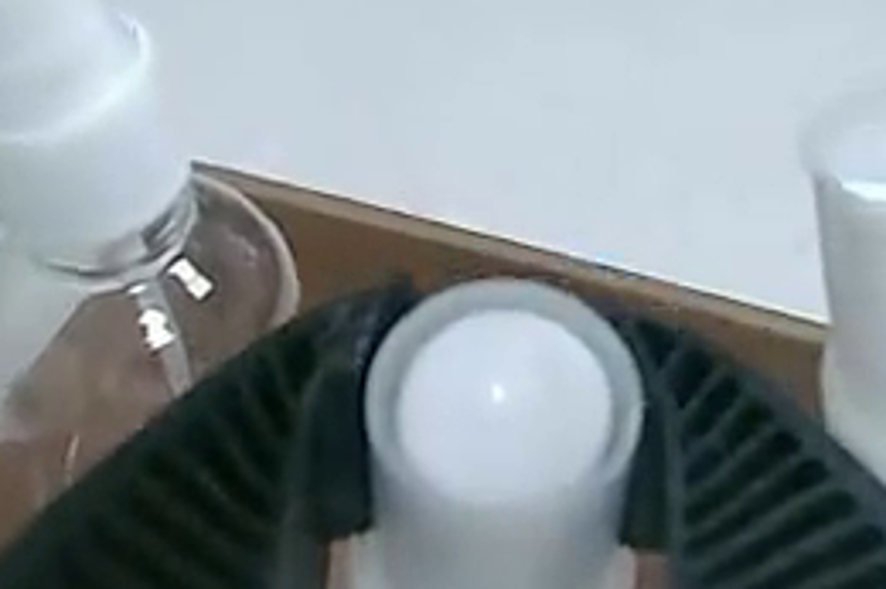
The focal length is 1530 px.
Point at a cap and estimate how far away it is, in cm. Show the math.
Pixel: (502, 396)
Endpoints: (378, 517), (619, 528)
Size in the image = sqrt((619 - 378)^2 + (528 - 517)^2) = 241 px
Physical size: about 1.9 cm
Distance = focal length * physical size / size in the image = 1530 * 1.9 / 241 = 12.1 cm
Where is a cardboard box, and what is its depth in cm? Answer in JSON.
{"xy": [352, 250], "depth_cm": 26.2}
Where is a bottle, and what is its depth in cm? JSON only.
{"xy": [131, 270], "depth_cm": 17.9}
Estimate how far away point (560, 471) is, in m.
0.118
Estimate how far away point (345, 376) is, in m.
0.123
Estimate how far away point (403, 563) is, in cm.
12.5
